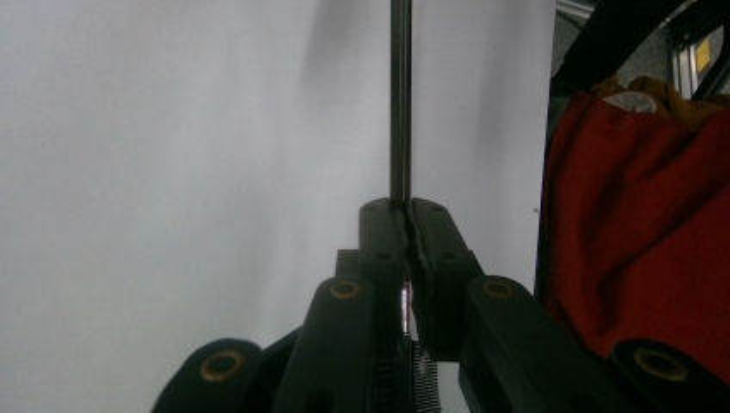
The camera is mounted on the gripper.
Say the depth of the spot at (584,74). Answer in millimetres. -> approx. 459 millimetres
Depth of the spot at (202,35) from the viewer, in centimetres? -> approx. 18.3 centimetres
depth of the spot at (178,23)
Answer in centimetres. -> approx. 18.3 centimetres
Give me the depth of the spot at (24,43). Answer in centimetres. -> approx. 16.8 centimetres
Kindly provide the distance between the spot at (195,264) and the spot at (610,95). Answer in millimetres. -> approx. 457 millimetres
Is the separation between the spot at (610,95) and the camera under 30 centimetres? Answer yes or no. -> no
